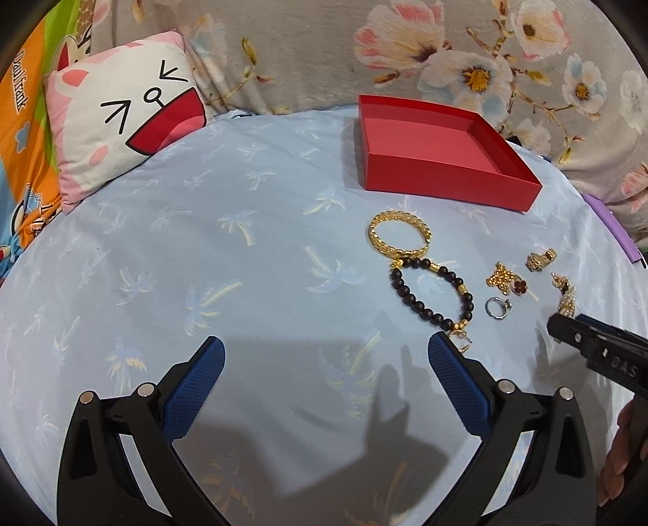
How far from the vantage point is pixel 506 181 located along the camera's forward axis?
0.229 metres

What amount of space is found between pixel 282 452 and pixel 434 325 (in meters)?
0.123

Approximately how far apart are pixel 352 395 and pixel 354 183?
0.228m

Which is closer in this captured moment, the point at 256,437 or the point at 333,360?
the point at 256,437

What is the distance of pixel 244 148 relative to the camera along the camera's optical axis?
339mm

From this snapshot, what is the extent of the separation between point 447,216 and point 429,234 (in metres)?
0.054

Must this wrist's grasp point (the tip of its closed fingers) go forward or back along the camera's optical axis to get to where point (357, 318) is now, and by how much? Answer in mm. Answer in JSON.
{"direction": "forward", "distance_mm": 27}

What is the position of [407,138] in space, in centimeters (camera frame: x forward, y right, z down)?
(35.9, 13.8, -20.4)

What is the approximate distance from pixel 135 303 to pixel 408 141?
419 millimetres

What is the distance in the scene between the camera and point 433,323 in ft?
0.506

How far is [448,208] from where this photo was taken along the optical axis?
0.253m

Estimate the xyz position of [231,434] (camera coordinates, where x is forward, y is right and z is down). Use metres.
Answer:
(0.103, -0.049, 0.092)

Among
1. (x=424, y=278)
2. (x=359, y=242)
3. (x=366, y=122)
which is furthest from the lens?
(x=366, y=122)

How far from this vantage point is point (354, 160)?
0.322m

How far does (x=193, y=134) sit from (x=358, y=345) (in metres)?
0.463

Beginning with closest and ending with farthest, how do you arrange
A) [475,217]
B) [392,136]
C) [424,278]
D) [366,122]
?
[424,278]
[475,217]
[392,136]
[366,122]

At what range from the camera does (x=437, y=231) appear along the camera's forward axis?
0.224 meters

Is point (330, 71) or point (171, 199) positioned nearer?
point (171, 199)

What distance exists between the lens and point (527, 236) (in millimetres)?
231

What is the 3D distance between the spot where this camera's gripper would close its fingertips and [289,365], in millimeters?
32

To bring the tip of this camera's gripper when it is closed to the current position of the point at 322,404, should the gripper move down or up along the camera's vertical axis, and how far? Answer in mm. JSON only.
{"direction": "down", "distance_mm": 42}

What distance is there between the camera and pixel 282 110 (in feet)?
1.613

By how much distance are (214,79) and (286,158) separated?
367 millimetres

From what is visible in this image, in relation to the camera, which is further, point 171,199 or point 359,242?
point 171,199

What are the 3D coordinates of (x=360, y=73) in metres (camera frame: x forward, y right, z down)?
(0.402, 0.075, -0.390)

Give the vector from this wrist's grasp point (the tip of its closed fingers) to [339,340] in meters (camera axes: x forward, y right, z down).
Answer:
(0.016, 0.009, 0.013)

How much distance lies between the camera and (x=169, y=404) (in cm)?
5.9
